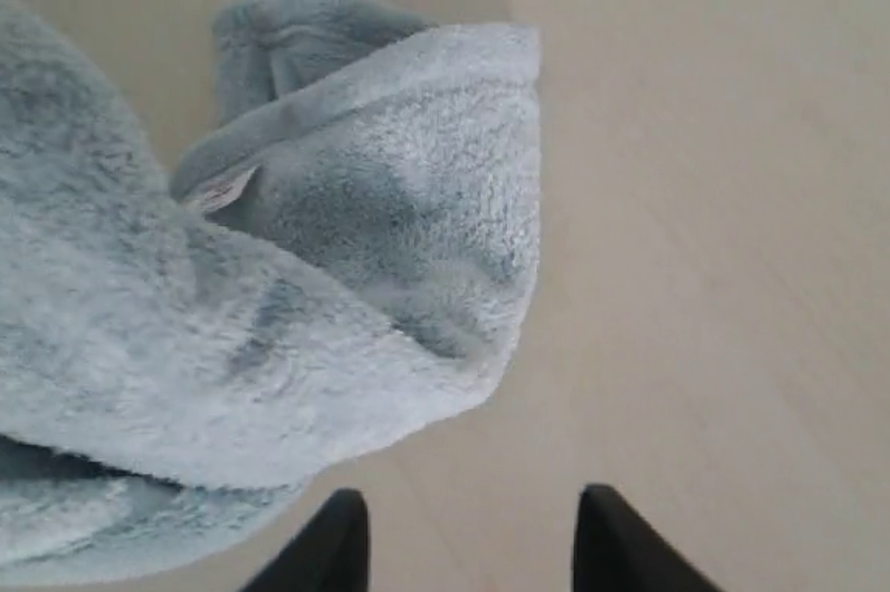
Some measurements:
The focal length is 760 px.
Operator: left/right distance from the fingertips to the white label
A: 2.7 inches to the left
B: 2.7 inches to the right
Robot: A
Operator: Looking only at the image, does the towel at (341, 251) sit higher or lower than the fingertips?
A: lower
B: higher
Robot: B
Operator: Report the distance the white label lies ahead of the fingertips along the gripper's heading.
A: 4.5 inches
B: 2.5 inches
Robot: A
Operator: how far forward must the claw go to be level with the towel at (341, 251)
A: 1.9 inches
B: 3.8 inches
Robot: B
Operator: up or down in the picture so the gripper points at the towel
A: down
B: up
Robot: B
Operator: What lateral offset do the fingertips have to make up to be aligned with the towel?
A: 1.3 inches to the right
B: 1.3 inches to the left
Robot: B
